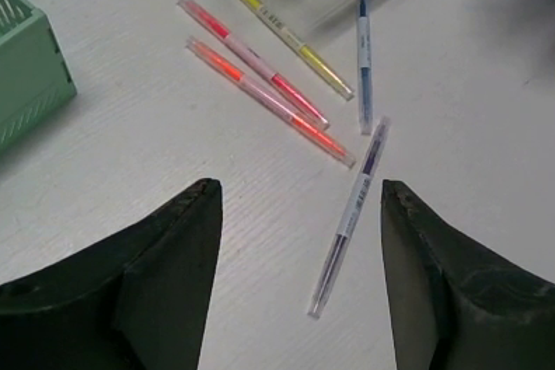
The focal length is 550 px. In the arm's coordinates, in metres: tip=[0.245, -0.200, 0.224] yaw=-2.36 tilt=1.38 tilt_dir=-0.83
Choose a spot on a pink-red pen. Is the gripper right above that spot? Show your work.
Pink-red pen: at (290, 93)
Going straight down, the gripper lands at: (238, 321)
Offset right in the image: about 0.025 m
Offset up in the image: about 0.163 m
Image right, in the arm's axes = (cos(yaw), sin(yaw)) = (cos(-2.36), sin(-2.36)) = (-0.710, -0.704)
Image up, in the arm's axes = (-sin(yaw), cos(yaw)) = (0.704, -0.710)
Move = offset right * image right + offset up * image up = 0.025 * (-0.710, -0.704) + 0.163 * (0.704, -0.710) = (0.097, -0.133) m
New position = tip + move = (0.245, -0.200) + (0.097, -0.133) = (0.342, -0.333) m
Distance to move = sqrt(0.097^2 + (-0.133)^2) = 0.165 m
Lined up (within 0.02 m)? 0.165 >= 0.02, so no
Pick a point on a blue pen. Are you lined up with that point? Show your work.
Blue pen: at (365, 58)
Going straight down, the gripper lands at: (238, 321)
Offset right in the image: about 0.083 m
Offset up in the image: about 0.202 m
Image right, in the arm's axes = (cos(yaw), sin(yaw)) = (cos(-2.36), sin(-2.36)) = (-0.710, -0.704)
Image up, in the arm's axes = (-sin(yaw), cos(yaw)) = (0.704, -0.710)
Move = offset right * image right + offset up * image up = 0.083 * (-0.710, -0.704) + 0.202 * (0.704, -0.710) = (0.083, -0.202) m
New position = tip + move = (0.245, -0.200) + (0.083, -0.202) = (0.328, -0.402) m
Distance to move = sqrt(0.083^2 + (-0.202)^2) = 0.218 m
Lined up (within 0.02 m)? 0.218 >= 0.02, so no
